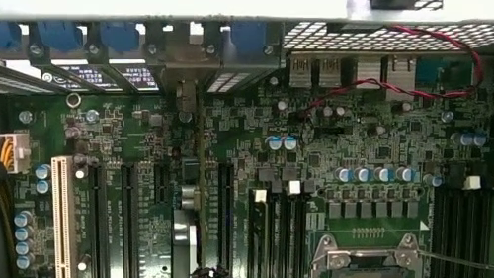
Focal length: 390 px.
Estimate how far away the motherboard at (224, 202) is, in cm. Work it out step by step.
Real span ≈ 27.5 cm
Endpoints: (15, 194), (434, 211)
Apparent span = √((434 - 15)² + (211 - 194)²) = 419 px
Distance from the camera = focal length · real span / apparent span = 390 · 27.5 / 419 = 25.6 cm
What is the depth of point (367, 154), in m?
0.252
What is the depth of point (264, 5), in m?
0.096
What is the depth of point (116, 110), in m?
0.245
